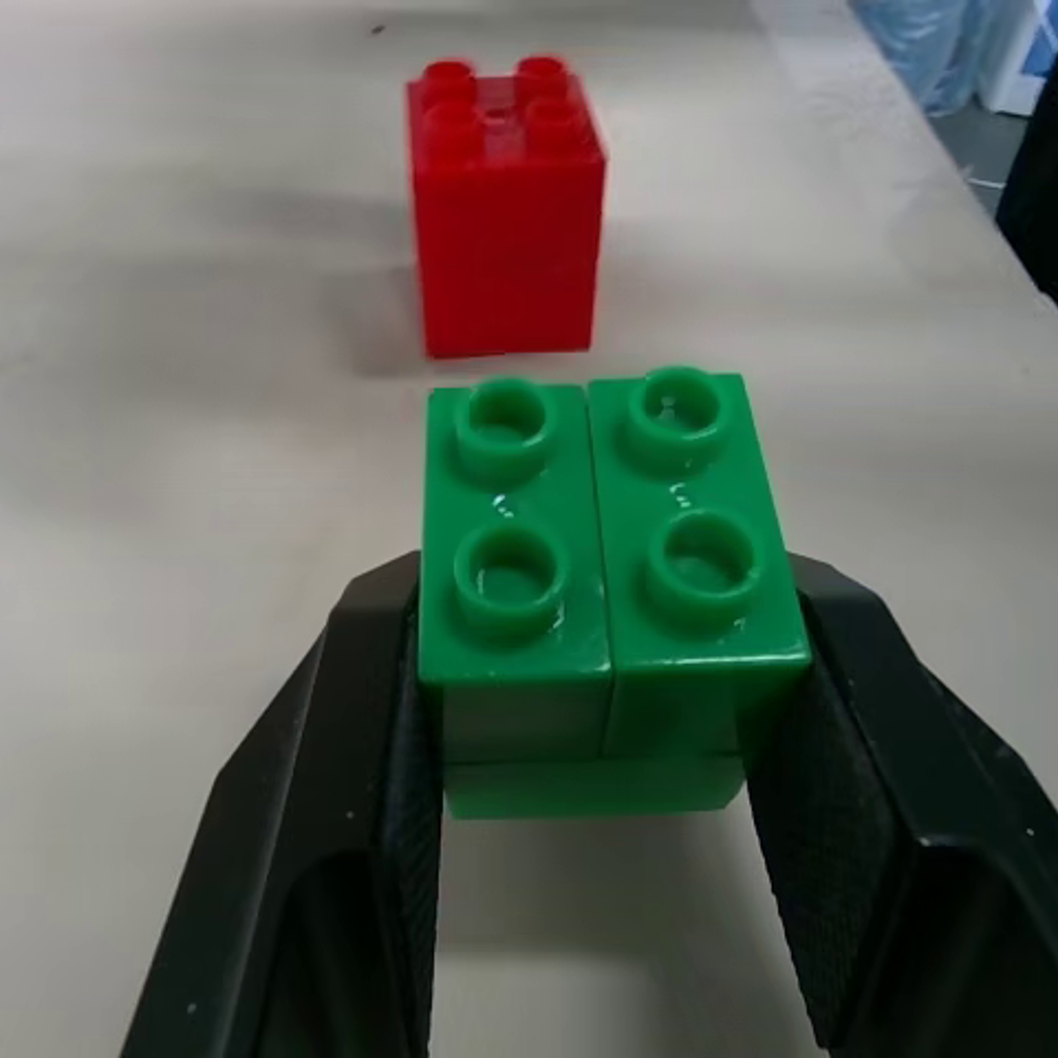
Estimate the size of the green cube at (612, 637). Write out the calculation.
Actual size ~ 4.7 cm
Endpoints: (602, 380), (619, 812)
Size in pixels = sqrt((619 - 602)**2 + (812 - 380)**2) = 432 px
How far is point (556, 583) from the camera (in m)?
0.07
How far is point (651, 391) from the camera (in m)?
0.09
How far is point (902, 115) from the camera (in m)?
0.22
